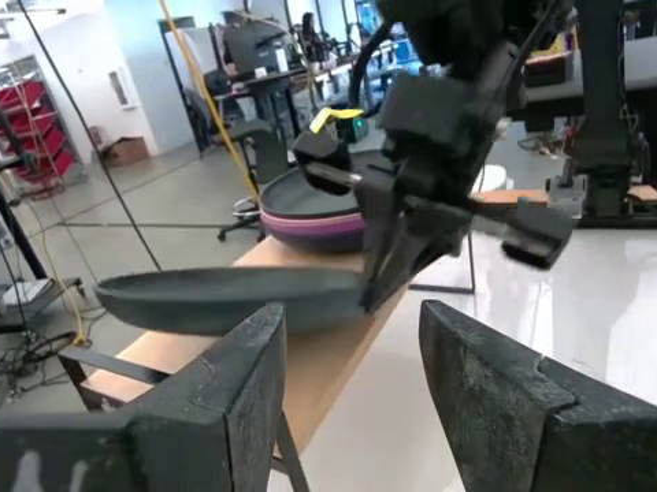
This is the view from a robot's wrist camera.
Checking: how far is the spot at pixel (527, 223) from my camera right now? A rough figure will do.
Looks like 251 mm.
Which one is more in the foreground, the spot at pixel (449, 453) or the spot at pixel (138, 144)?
The spot at pixel (449, 453) is closest.
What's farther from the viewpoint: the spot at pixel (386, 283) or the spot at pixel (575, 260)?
It's the spot at pixel (575, 260).
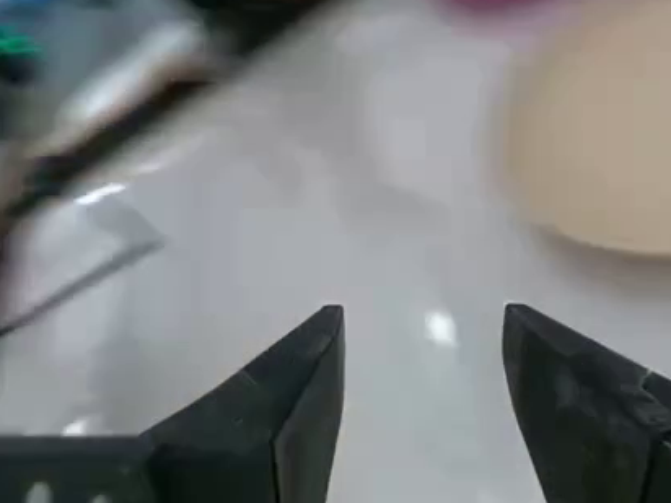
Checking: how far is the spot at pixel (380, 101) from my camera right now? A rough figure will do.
Looks like 435 mm.
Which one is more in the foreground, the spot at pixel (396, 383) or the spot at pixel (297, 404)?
The spot at pixel (297, 404) is closest.
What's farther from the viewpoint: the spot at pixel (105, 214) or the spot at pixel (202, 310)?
It's the spot at pixel (105, 214).
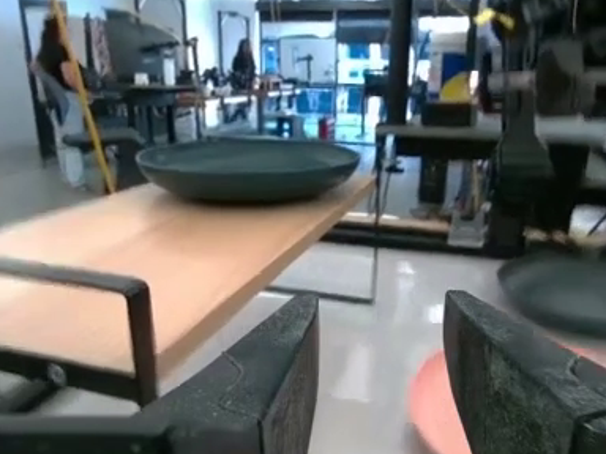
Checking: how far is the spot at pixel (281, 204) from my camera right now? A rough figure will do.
Looks like 409 mm.
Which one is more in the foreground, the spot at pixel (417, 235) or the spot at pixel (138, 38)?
The spot at pixel (417, 235) is closest.
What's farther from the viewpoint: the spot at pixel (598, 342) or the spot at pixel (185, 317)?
It's the spot at pixel (598, 342).
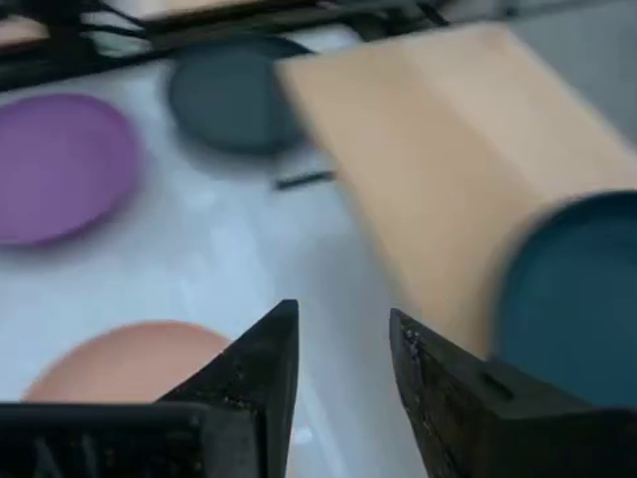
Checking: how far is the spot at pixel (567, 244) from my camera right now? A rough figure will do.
Looks like 233 mm.
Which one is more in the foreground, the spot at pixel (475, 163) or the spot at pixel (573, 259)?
The spot at pixel (573, 259) is closest.
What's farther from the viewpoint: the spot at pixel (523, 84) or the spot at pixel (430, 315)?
It's the spot at pixel (523, 84).
